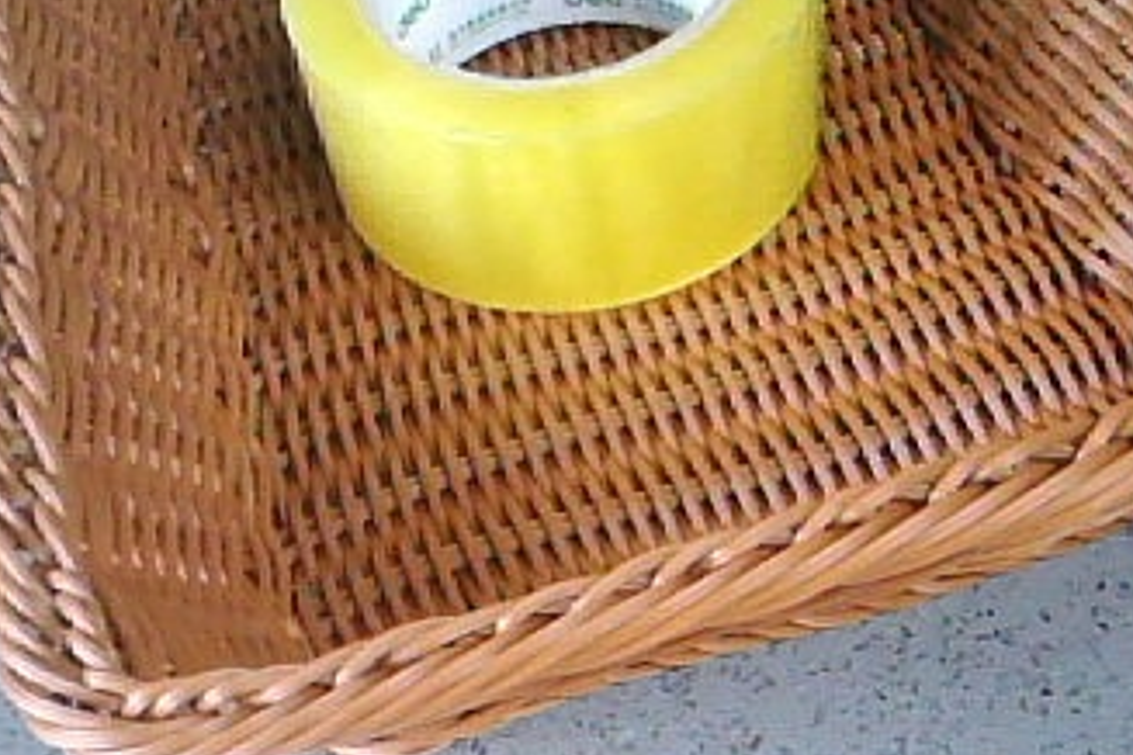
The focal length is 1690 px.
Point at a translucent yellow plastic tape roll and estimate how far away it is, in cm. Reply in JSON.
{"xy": [587, 192], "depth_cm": 32.7}
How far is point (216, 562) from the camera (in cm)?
30.2
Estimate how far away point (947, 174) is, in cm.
37.0
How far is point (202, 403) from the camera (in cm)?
32.9
